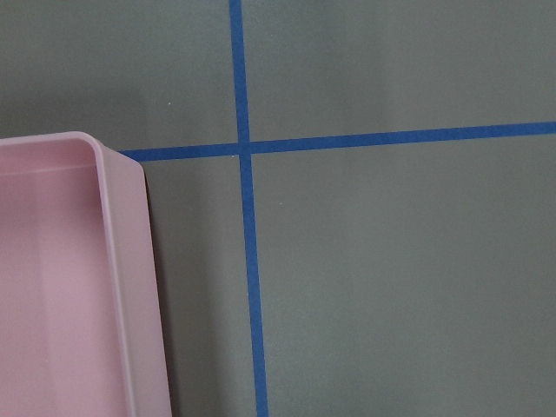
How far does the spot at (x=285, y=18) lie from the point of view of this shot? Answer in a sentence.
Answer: The spot at (x=285, y=18) is at a depth of 33.6 cm.
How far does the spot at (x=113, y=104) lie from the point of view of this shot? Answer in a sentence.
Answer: The spot at (x=113, y=104) is at a depth of 33.9 cm.
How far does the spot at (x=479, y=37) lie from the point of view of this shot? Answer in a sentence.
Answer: The spot at (x=479, y=37) is at a depth of 33.8 cm.
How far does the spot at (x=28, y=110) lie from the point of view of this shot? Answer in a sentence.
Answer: The spot at (x=28, y=110) is at a depth of 33.8 cm.
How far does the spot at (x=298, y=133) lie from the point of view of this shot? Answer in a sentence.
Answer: The spot at (x=298, y=133) is at a depth of 34.1 cm.
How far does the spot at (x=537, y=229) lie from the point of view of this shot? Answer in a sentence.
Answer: The spot at (x=537, y=229) is at a depth of 34.7 cm.
